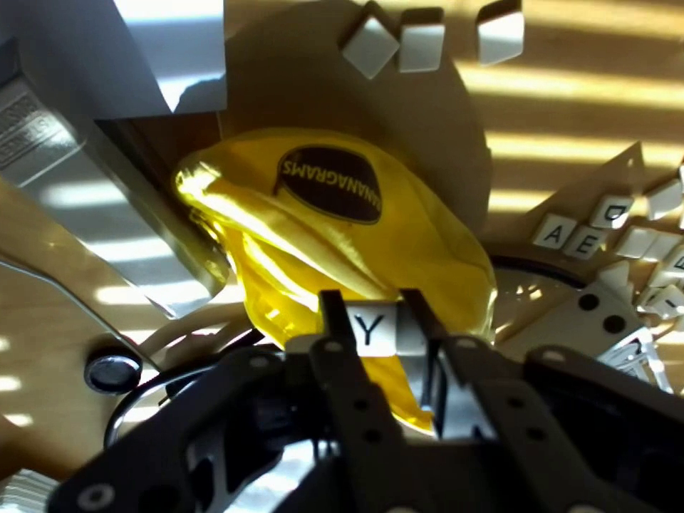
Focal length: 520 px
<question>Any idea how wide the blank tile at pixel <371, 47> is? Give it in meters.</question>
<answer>about 0.018 m</answer>
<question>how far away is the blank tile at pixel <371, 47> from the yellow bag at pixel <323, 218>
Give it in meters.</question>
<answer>about 0.075 m</answer>
